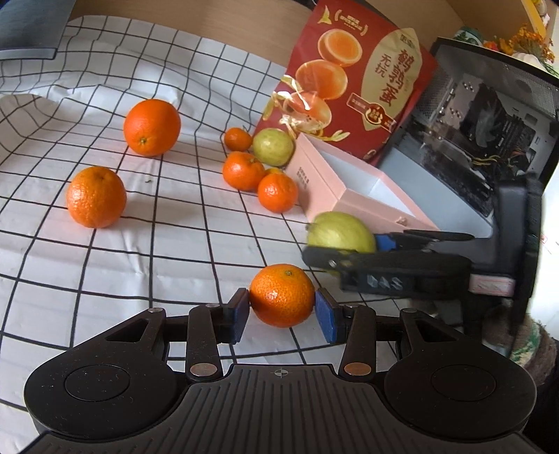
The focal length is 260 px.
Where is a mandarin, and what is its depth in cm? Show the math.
Location: (282, 292)
Edge pixels: (281, 264), (281, 327)
Size in pixels = 327 - 264 = 63 px
Real size ≈ 3.6 cm
Distance from the camera = focal length · real size / size in pixels = 260 · 3.6 / 63 = 14.9 cm
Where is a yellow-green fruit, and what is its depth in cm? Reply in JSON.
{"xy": [332, 229], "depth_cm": 22.9}
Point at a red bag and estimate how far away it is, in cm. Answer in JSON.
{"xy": [358, 73], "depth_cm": 38.4}
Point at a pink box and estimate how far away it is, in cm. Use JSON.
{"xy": [332, 180], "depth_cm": 29.5}
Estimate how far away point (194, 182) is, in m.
0.278
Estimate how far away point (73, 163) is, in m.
0.202
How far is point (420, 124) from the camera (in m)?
0.504
